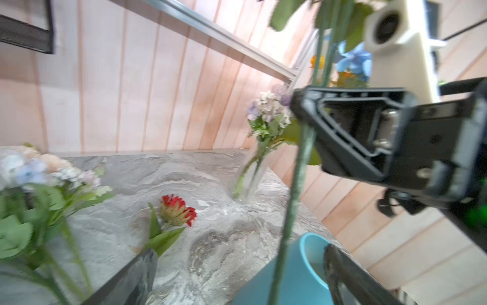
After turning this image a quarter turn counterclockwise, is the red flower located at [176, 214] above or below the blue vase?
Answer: below
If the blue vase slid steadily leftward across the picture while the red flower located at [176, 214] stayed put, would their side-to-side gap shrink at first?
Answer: yes
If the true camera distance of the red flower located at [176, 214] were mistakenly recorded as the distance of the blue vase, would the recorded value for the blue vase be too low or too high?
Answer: too high
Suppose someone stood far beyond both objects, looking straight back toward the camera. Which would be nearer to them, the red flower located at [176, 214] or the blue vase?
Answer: the red flower
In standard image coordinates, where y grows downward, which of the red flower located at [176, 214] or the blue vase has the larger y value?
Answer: the blue vase
